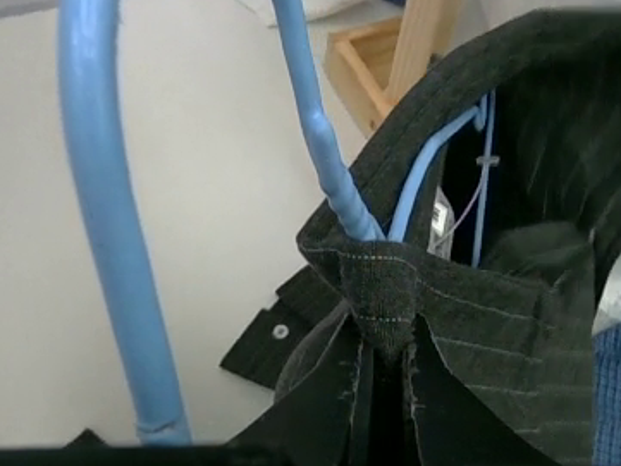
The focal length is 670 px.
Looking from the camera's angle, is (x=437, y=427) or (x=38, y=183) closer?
(x=437, y=427)

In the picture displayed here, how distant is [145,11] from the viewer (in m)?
0.749

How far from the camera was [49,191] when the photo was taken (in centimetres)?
61.3

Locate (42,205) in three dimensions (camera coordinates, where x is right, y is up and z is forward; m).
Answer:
(-0.230, 0.024, 0.606)

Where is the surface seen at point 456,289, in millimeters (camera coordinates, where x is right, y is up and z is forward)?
(37, -14, 165)

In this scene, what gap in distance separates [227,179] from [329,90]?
15.4cm

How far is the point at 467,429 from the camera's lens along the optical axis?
82 millimetres

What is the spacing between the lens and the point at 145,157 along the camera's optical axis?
640 millimetres

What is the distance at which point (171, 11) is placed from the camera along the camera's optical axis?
752mm

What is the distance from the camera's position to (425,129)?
0.161 meters

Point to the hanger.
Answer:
(100, 88)

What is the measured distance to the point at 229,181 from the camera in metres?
0.630

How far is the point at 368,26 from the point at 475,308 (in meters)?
0.563

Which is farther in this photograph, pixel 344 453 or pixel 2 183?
pixel 2 183

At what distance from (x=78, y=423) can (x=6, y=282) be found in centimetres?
13.8

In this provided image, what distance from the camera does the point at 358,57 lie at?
0.659m

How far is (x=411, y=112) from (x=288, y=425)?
96 millimetres

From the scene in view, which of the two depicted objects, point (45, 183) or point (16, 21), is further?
point (16, 21)
